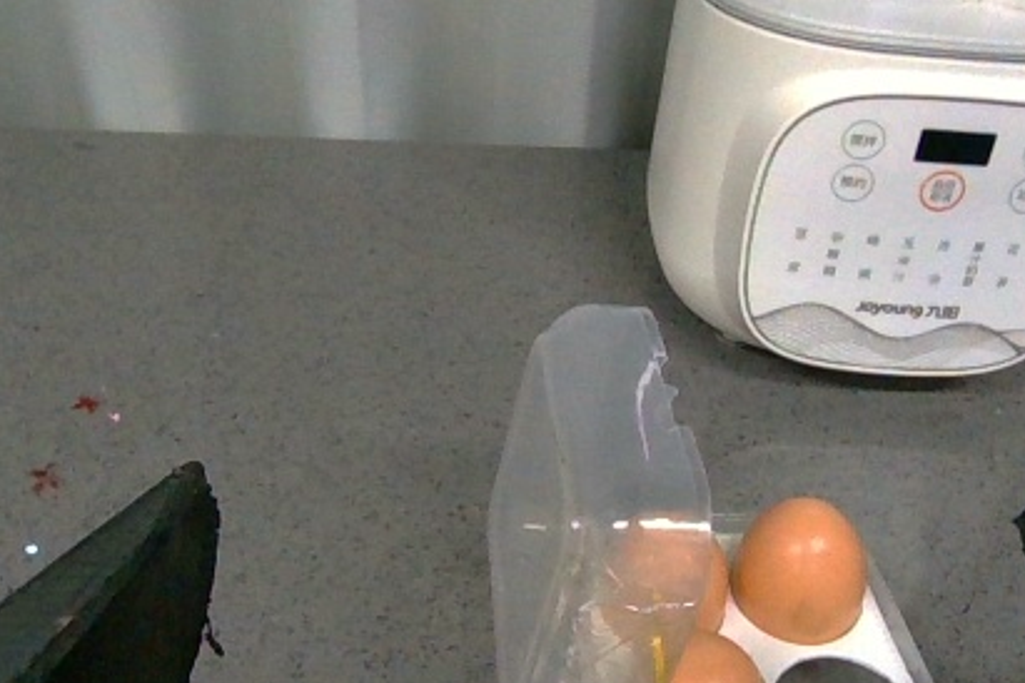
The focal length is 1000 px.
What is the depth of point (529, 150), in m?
0.711
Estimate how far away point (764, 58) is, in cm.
40.4
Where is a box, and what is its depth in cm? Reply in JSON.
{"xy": [602, 469], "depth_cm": 22.4}
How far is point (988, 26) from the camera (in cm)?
39.5
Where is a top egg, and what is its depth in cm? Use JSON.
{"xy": [801, 552], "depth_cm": 31.1}
